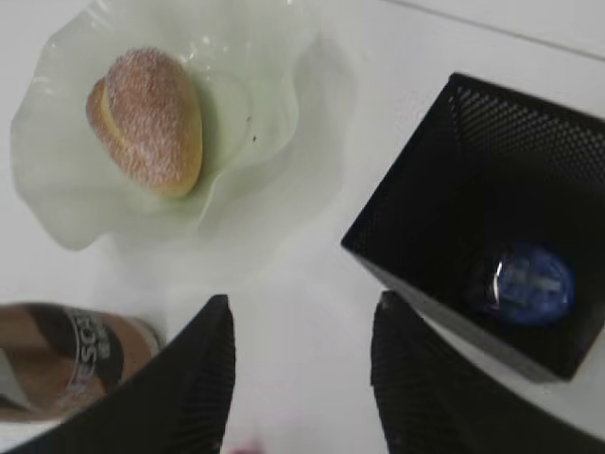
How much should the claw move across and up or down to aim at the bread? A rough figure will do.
9 centimeters left, then 1 centimeter up
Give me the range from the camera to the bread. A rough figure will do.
28 centimeters
